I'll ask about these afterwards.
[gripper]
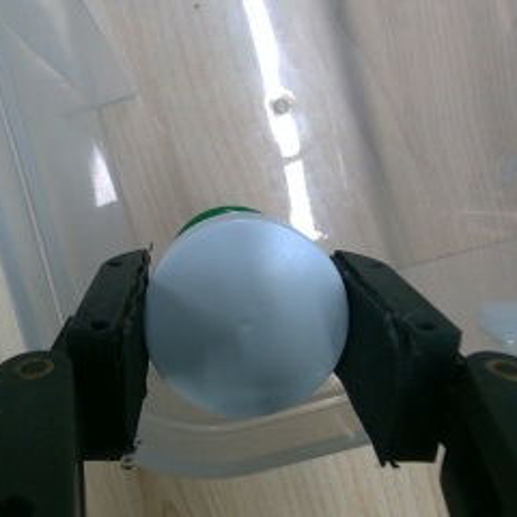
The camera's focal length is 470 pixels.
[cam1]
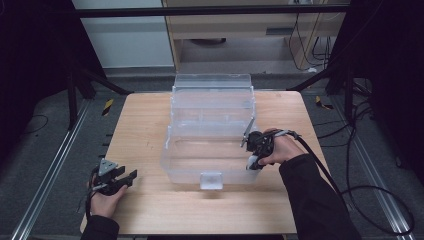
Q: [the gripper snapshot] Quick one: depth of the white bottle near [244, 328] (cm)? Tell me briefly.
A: Close to 8.5 centimeters.
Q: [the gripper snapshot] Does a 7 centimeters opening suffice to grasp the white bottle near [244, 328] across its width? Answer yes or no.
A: Yes
